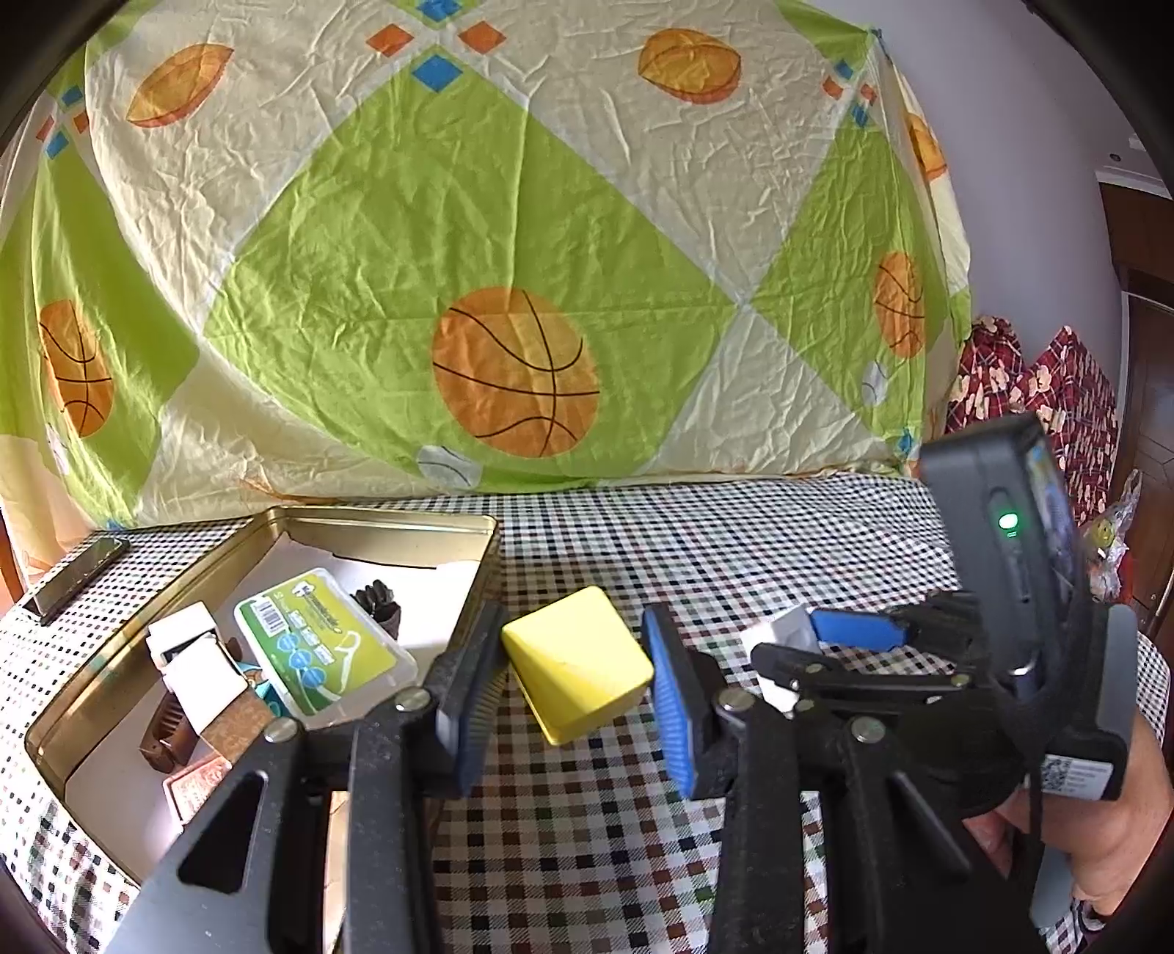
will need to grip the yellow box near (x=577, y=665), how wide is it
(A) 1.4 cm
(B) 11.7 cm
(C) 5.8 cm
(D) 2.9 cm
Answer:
D
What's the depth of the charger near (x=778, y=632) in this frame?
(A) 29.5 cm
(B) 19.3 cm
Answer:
B
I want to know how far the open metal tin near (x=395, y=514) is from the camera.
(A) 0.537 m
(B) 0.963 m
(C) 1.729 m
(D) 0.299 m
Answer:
D
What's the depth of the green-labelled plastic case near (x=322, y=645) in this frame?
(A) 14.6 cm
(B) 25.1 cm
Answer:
A
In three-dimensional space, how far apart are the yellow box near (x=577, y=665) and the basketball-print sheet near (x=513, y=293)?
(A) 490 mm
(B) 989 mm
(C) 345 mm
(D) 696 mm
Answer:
C
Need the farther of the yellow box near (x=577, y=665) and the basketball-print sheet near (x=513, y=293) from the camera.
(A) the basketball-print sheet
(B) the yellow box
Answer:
A
